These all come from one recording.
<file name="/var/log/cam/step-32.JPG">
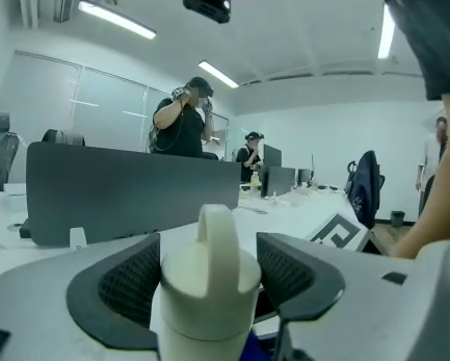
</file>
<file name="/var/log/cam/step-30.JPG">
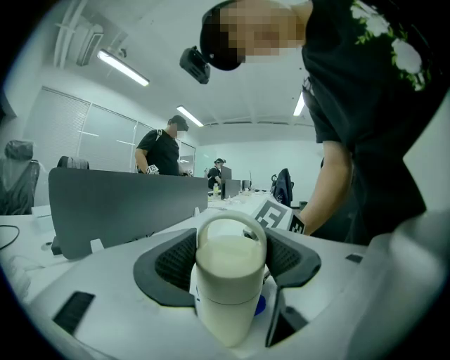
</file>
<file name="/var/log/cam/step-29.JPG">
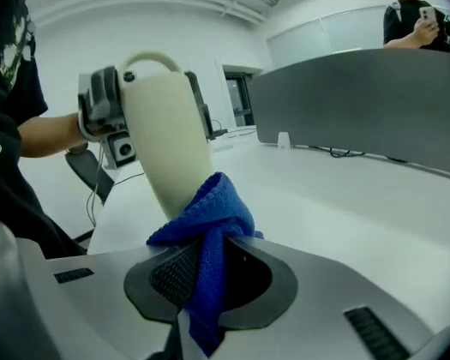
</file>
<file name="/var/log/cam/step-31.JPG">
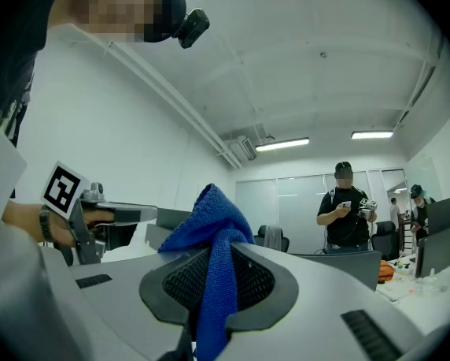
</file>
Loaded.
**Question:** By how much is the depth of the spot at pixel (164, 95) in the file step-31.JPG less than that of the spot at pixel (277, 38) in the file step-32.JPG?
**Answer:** 2.5 ft.

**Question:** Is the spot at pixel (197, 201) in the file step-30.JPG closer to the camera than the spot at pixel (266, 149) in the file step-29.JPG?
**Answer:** Nope.

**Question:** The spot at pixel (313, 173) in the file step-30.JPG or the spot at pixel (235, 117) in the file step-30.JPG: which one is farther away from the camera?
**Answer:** The spot at pixel (235, 117) in the file step-30.JPG.

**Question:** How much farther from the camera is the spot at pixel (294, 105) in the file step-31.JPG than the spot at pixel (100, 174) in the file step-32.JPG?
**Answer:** 6.1 ft.

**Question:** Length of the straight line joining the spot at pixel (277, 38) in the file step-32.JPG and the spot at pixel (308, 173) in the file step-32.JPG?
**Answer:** 8.6 ft.

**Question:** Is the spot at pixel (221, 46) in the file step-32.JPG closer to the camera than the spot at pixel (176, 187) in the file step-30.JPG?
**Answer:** Nope.

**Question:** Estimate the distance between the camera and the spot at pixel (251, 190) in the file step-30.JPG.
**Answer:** 6.4 ft.

